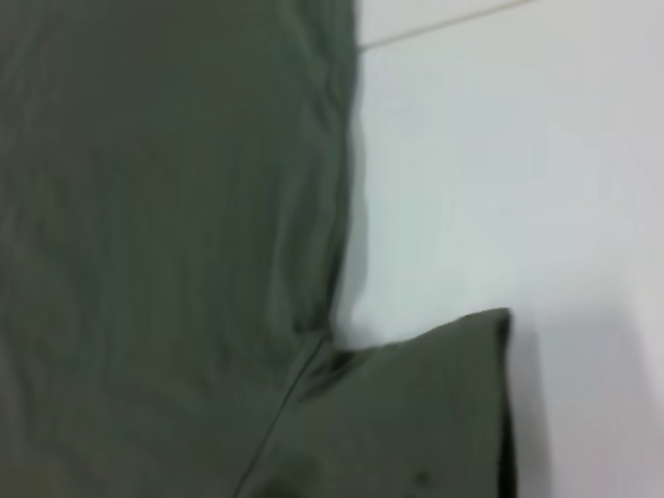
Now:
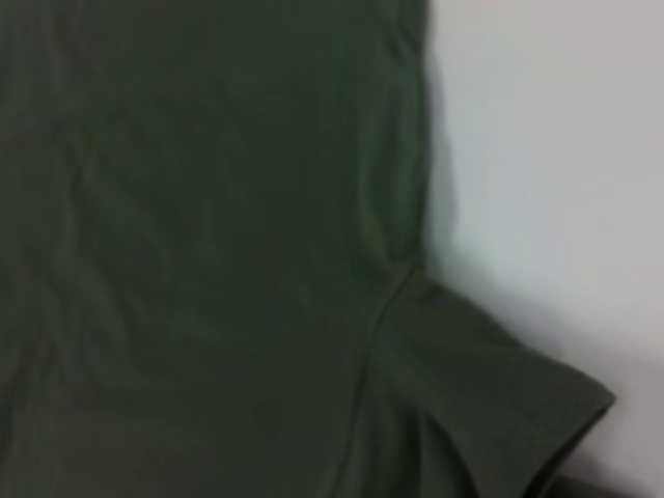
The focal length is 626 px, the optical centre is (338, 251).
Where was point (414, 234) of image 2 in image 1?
[325, 305]
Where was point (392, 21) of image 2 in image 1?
[320, 84]
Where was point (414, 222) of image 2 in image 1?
[326, 292]
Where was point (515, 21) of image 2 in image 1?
[439, 92]
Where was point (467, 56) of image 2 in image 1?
[391, 124]
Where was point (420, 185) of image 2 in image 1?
[335, 253]
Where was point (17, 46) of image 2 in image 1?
out of view
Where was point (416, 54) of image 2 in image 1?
[341, 119]
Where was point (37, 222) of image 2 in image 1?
out of view
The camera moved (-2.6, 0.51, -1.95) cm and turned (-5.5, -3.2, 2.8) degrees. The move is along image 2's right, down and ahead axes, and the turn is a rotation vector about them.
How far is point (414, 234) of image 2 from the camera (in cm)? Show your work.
In image 1: (325, 305)
Lens distortion: small
Corrected for the turn = (325, 305) rotated by (5.5, 3.2, -2.8) degrees = (361, 245)
Disparity in x = 361 - 414 = -53 px
Pixels from centre = 361 - 338 = 23 px
Depth = (focal length · move right - pixels from centre · move ahead) / disparity = (626 · (-2.6) - 23 · (-1.95)) / (-53) = (-1627.6 - (-44.85)) / (-53) = -1582.75 / (-53) = 29.9 cm
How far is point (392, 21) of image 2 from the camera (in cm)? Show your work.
In image 1: (320, 84)
Lens distortion: small
Corrected for the turn = (320, 84) rotated by (5.5, 3.2, -2.8) degrees = (345, 18)
Disparity in x = 345 - 392 = -47 px
Pixels from centre = 345 - 338 = 7 px
Depth = (focal length · move right - pixels from centre · move ahead) / disparity = (626 · (-2.6) - 7 · (-1.95)) / (-47) = (-1627.6 - (-13.65)) / (-47) = -1613.95 / (-47) = 34.3 cm
